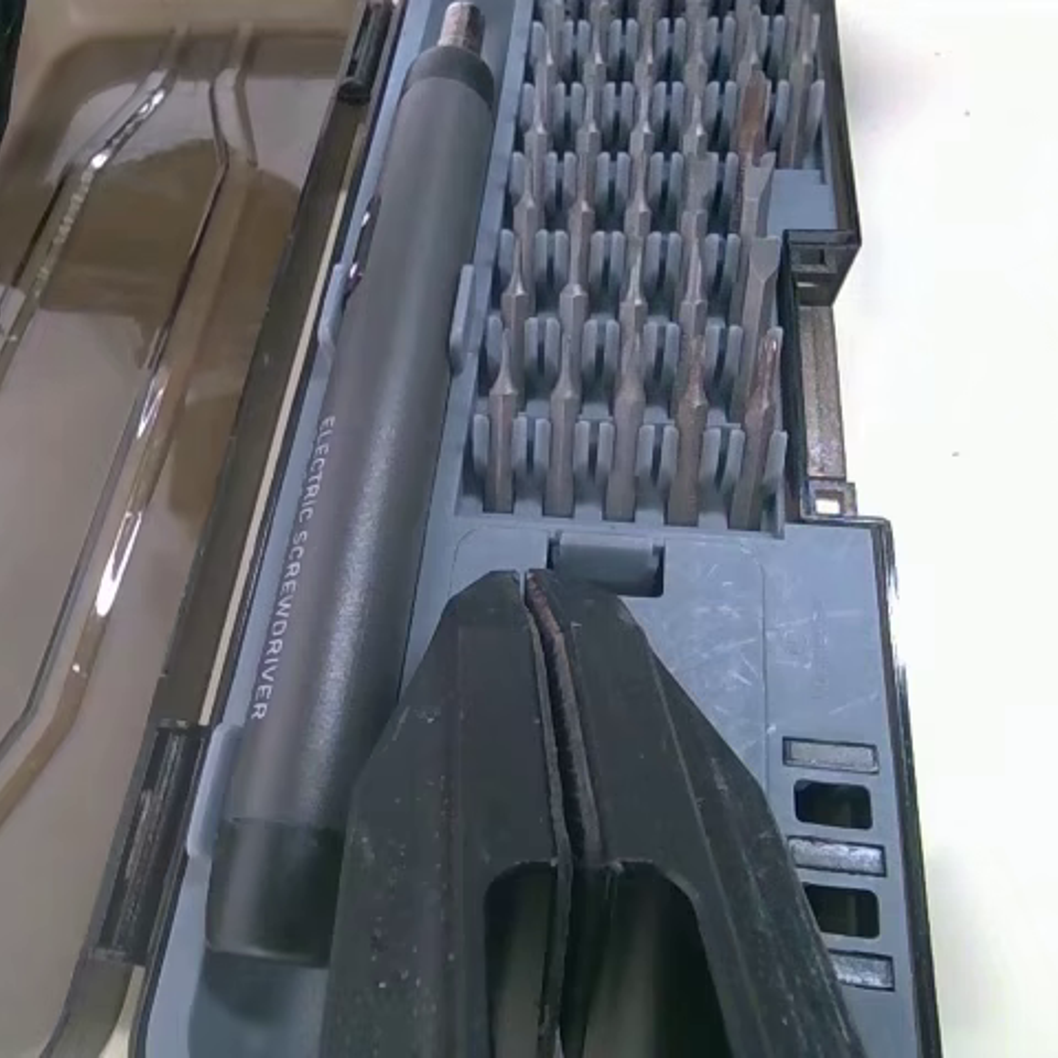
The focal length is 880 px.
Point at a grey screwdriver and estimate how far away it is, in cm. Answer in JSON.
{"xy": [378, 441], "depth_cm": 11.1}
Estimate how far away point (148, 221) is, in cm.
16.8
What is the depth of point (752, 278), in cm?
12.2
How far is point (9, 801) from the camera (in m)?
0.12
